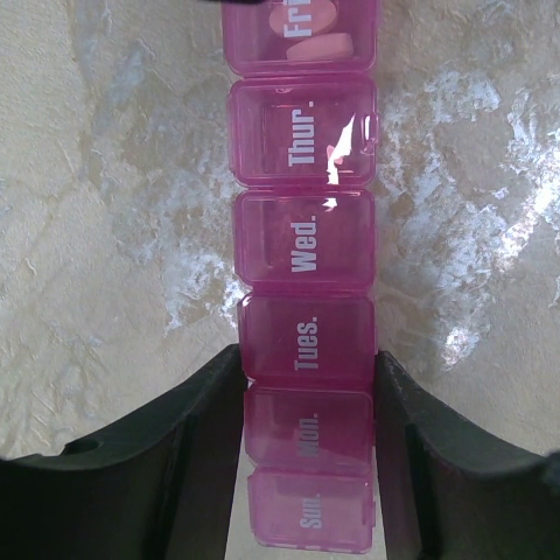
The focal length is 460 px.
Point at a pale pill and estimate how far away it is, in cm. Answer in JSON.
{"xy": [334, 46], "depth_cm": 11.6}
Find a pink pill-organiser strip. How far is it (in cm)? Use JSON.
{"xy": [302, 105], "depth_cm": 11.7}
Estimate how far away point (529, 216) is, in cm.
13.7
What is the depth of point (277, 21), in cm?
11.6
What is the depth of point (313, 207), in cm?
12.1
